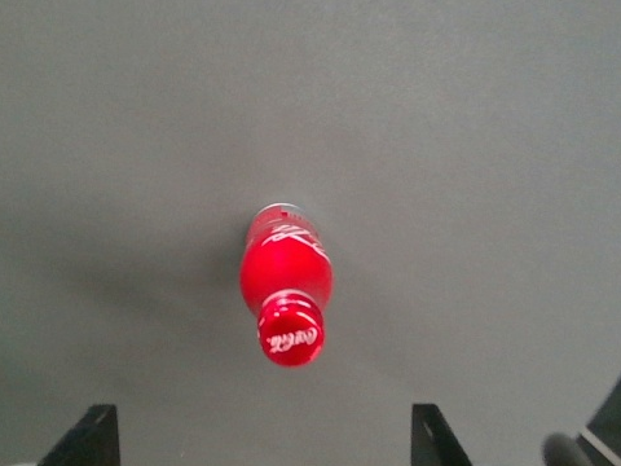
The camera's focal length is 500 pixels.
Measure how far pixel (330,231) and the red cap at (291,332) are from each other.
About 18.0cm.
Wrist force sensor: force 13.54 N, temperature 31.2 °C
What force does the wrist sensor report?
The wrist sensor reports a force of 13.54 N.
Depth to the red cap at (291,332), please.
About 21.1cm.
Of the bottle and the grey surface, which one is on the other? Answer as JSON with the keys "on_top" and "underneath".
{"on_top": "bottle", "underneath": "grey surface"}
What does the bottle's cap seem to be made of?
Shiny plastic
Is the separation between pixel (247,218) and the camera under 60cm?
Yes.
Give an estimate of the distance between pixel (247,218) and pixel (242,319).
About 8.1cm.
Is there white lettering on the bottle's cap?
Yes, there is white lettering on the cap.
